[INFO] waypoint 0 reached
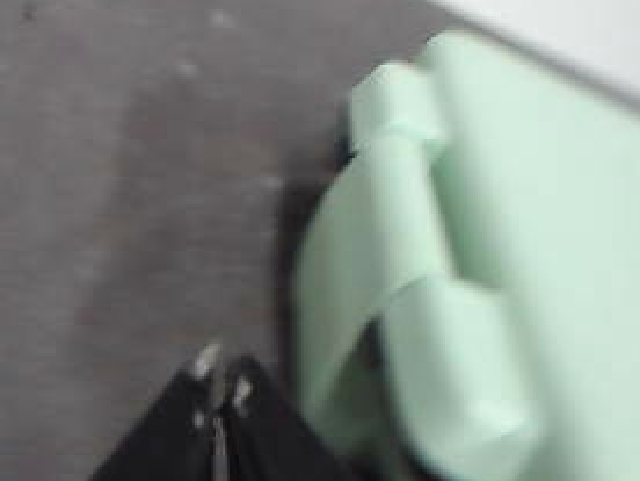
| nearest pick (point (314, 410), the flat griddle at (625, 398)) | The flat griddle at (625, 398) |
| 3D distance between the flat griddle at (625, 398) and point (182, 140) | 8.7 inches |
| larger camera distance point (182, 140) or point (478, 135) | Point (182, 140) |
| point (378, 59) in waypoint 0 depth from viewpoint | 23.5 inches |
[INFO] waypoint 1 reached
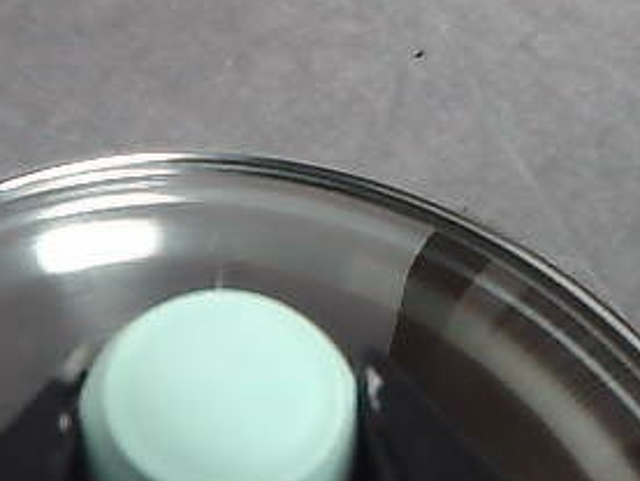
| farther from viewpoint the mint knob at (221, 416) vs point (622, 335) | Point (622, 335) |
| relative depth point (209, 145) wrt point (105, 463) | 12.0 inches |
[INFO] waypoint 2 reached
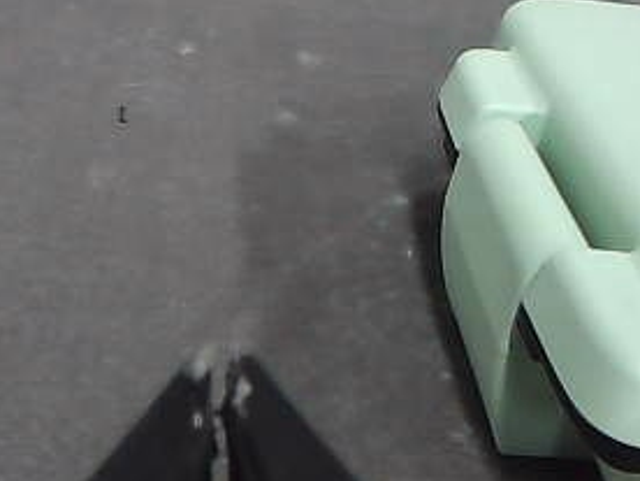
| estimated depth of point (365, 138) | 18.7 inches |
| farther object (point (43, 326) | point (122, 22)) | Point (122, 22) |
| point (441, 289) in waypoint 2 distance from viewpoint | 15.3 inches |
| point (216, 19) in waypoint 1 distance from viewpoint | 17.8 inches |
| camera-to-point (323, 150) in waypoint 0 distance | 18.8 inches |
